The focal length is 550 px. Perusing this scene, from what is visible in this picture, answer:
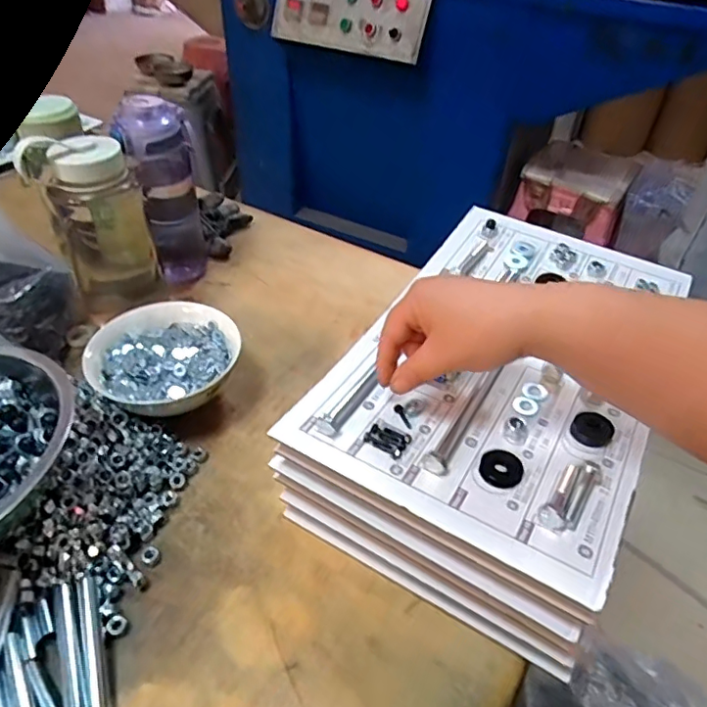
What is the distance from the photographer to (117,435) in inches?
19.33

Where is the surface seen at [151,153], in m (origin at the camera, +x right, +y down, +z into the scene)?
(-0.217, -0.215, 0.593)

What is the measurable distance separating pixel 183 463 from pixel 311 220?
1.678 m

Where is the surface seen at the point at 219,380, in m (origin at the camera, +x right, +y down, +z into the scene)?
(-0.123, 0.025, 0.508)

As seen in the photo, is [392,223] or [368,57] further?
[392,223]

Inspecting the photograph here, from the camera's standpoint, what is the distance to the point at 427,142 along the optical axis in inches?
65.28

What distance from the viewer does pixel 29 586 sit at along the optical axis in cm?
39.4

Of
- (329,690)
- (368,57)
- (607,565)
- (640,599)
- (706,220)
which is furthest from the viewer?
(368,57)

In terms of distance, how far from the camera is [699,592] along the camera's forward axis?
117.9 centimetres

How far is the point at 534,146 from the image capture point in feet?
5.122

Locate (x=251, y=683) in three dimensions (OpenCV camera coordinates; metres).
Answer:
(-0.069, 0.222, 0.371)

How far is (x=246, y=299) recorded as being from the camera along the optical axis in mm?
683

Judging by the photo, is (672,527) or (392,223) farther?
(392,223)

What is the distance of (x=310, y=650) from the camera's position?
0.388 m

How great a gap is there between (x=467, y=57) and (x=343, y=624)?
1.444 m

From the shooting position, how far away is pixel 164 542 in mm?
446

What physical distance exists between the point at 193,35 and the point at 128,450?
2591 millimetres

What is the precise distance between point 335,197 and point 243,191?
38.1 centimetres

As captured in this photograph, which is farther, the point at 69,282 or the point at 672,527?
the point at 672,527

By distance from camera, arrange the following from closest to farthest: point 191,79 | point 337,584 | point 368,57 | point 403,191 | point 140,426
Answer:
point 337,584, point 140,426, point 368,57, point 403,191, point 191,79

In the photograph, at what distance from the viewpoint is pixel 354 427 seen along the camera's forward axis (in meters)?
0.414

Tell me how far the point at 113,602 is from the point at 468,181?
1554mm

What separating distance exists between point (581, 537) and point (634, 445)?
9.7 cm
